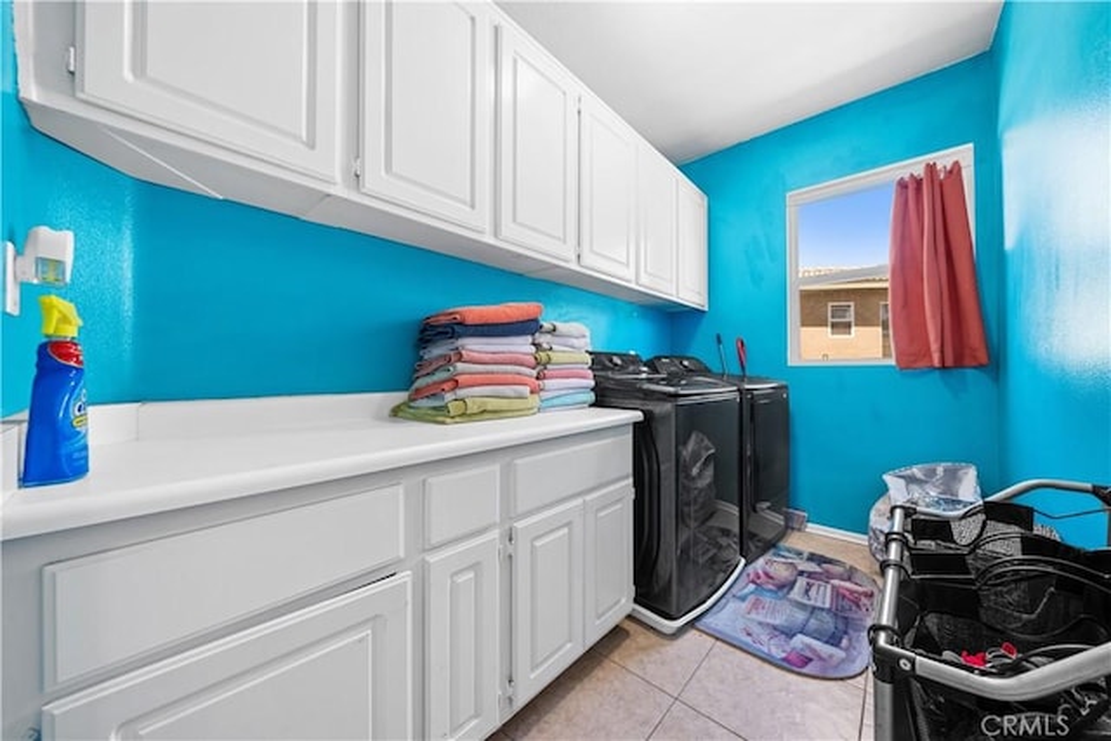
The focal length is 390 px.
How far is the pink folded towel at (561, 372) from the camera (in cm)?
153.0
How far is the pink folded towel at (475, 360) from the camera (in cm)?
128.5
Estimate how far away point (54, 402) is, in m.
0.563
